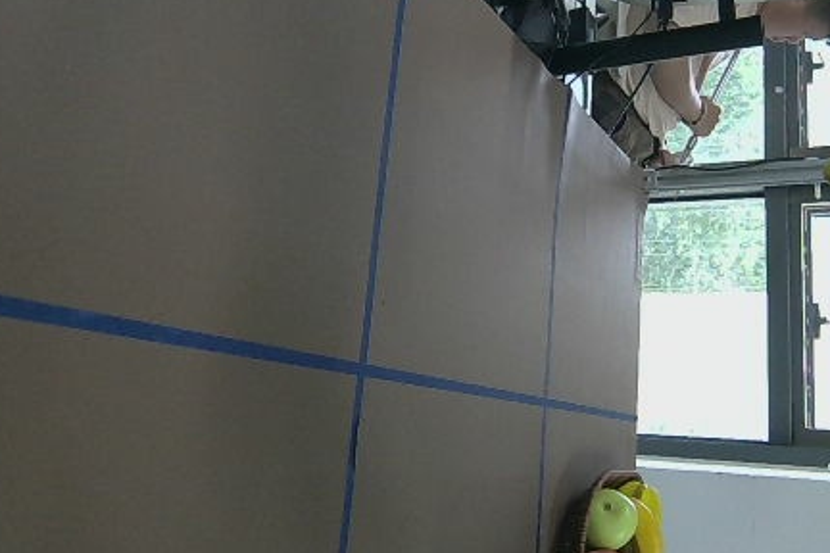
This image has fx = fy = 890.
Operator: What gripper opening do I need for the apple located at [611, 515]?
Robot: 61 mm
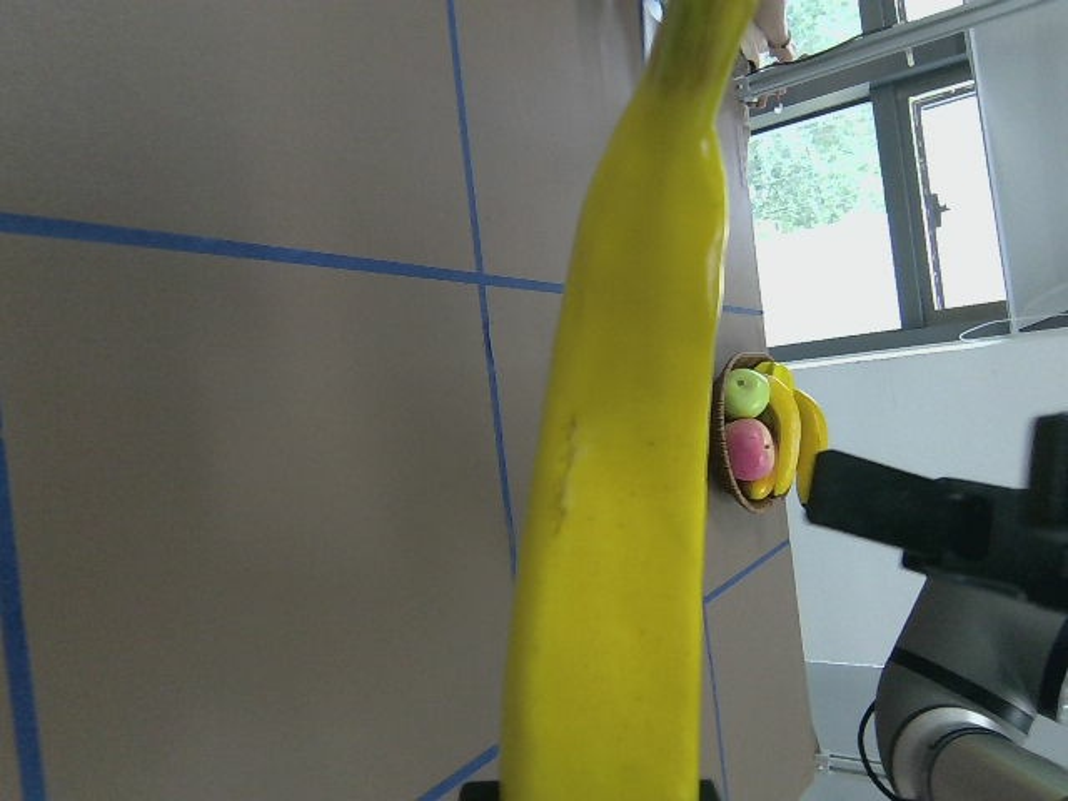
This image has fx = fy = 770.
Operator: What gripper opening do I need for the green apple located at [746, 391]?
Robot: 65 mm
